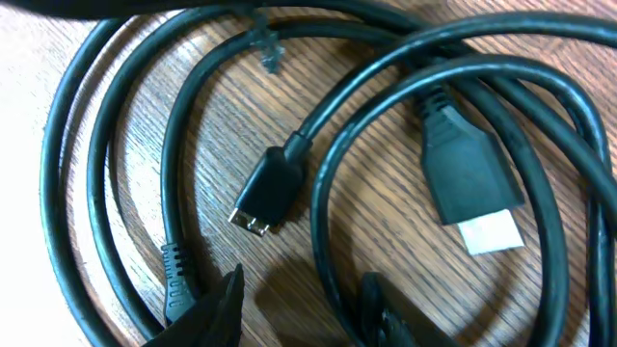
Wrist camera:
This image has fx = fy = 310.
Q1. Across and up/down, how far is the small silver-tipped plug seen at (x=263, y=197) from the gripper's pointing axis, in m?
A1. left 0.013 meters, then up 0.025 meters

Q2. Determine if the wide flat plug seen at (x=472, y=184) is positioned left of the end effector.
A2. no

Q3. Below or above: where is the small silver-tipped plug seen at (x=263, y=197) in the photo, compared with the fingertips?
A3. above

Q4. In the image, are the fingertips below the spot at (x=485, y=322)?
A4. no

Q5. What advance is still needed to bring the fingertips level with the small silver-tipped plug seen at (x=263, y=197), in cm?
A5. about 1.2 centimeters

